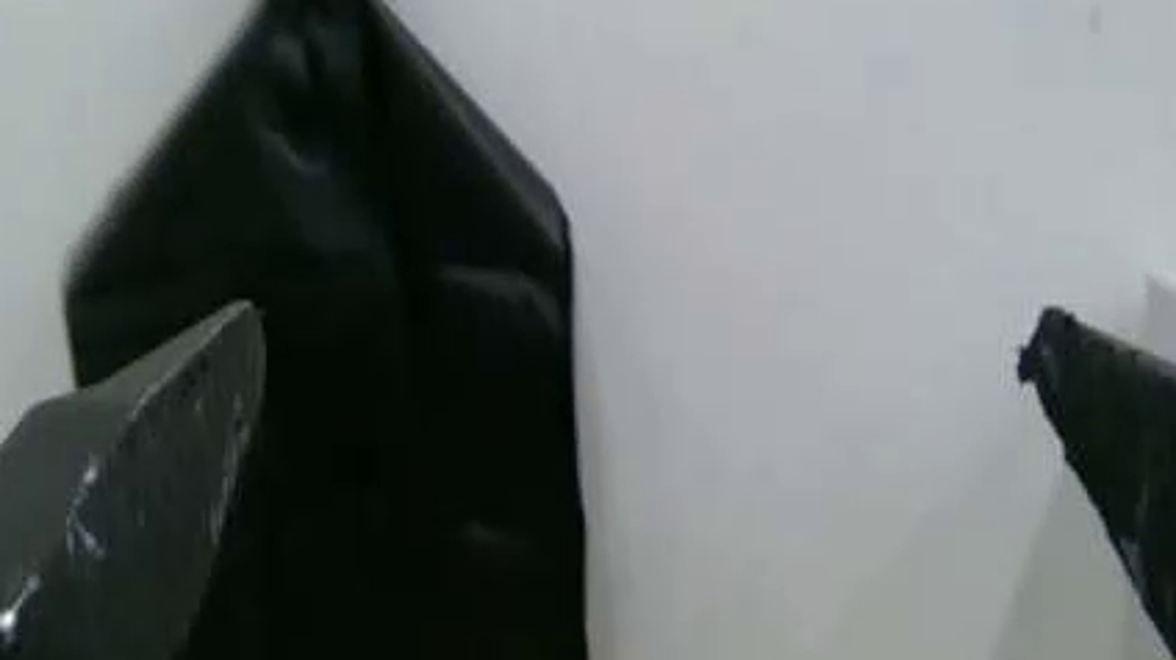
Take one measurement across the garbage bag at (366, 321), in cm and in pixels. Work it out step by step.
Actual span ≈ 28.0 cm
Opposite edges: (71, 336), (569, 311)
Span in pixels = √((569 - 71)² + (336 - 311)²) = 499 px
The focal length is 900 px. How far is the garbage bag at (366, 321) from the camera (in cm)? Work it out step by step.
Distance from the camera = focal length · actual span / span in pixels = 900 · 28.0 / 499 = 50.5 cm
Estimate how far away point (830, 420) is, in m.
0.518
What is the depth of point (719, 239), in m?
0.509
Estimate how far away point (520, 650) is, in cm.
50.5
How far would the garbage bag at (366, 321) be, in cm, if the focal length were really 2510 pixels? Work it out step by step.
Distance from the camera = focal length · actual span / span in pixels = 2510 · 28.0 / 499 = 140.8 cm
